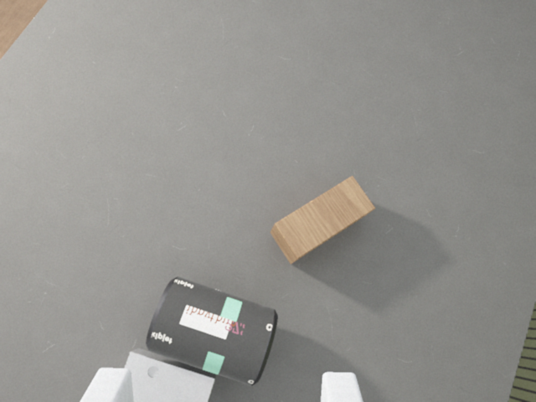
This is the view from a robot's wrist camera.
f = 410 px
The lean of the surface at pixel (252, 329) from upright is 70 deg.
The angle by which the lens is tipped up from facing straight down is 16 deg.
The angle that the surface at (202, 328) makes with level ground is 1 deg.
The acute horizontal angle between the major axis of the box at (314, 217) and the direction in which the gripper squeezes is 34 deg.
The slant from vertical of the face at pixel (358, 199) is 90 deg.
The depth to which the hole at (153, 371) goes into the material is 3 mm.
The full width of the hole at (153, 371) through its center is 10 mm.
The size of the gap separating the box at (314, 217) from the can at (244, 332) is 54 mm.
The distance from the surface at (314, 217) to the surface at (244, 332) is 136 mm.
